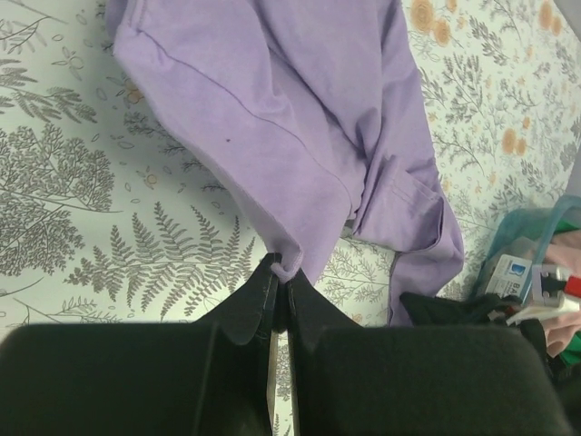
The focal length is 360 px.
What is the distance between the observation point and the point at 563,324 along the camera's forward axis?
0.443 metres

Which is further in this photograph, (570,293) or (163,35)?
(570,293)

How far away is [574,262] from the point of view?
1.662 ft

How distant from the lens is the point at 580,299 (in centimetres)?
34.0

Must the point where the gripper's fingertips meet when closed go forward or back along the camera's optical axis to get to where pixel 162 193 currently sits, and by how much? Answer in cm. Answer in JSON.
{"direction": "forward", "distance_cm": 14.0}

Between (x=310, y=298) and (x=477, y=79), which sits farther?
(x=477, y=79)

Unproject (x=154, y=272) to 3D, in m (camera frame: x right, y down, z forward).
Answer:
(-0.107, 0.043, 0.297)

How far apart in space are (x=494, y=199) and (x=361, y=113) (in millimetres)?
329

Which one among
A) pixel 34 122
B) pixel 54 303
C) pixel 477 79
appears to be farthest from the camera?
pixel 477 79

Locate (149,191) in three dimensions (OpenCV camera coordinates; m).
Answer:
(-0.107, -0.024, 0.284)

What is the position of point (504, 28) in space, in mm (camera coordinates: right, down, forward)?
(312, -272, 496)

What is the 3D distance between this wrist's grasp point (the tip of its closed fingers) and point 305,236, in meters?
0.159

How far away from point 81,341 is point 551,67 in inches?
29.99

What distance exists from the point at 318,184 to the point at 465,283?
0.362 meters

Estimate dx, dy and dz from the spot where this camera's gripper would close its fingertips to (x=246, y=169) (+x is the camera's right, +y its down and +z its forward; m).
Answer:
(-0.028, -0.059, 0.132)

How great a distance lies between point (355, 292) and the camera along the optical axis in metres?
0.425

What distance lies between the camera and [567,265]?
50.4 cm

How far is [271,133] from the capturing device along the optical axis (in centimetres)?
29.7

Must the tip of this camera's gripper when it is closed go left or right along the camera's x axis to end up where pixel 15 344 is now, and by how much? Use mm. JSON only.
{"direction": "left", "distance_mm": 23}

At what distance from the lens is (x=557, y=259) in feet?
1.678

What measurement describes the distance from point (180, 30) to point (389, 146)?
237mm

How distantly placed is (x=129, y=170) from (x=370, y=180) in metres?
0.233

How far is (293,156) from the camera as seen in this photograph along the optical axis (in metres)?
0.308

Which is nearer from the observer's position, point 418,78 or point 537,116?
point 418,78

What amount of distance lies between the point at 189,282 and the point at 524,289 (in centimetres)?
45.9

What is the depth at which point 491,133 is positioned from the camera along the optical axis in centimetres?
52.0

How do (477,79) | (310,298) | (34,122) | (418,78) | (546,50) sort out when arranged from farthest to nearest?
(546,50)
(477,79)
(418,78)
(34,122)
(310,298)
